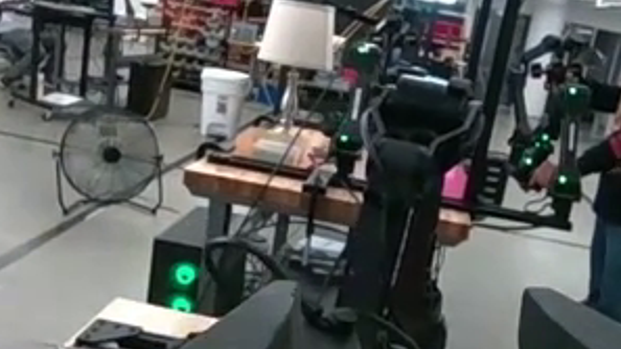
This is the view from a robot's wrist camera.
Seen from the camera, the surface at x=44, y=301 lies at a depth of 10.1 feet.
The actual distance between the surface at x=228, y=220 and the surface at x=86, y=276 is close to 5.4 feet.
When the surface at x=86, y=276 and the surface at x=228, y=220 are compared by camera distance, the farther is the surface at x=86, y=276.
The real-world distance between the surface at x=444, y=124 and the surface at x=285, y=47 is approximately 6.2 feet.
The surface at x=262, y=201 has a depth from the camera of 6.3 feet.
